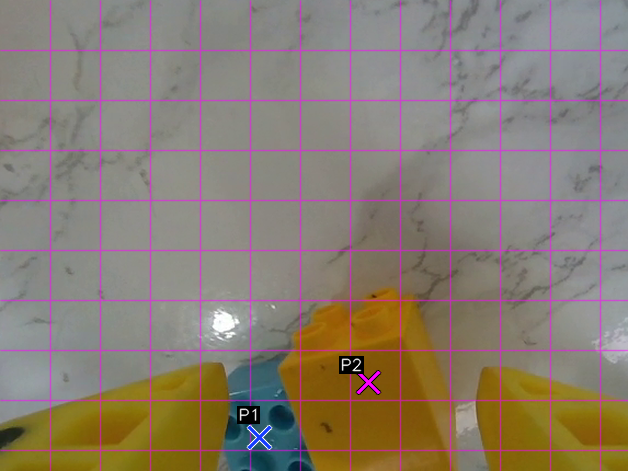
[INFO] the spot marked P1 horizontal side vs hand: Left
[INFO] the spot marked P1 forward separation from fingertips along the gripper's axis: 0.5 inches
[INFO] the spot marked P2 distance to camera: 3.7 inches
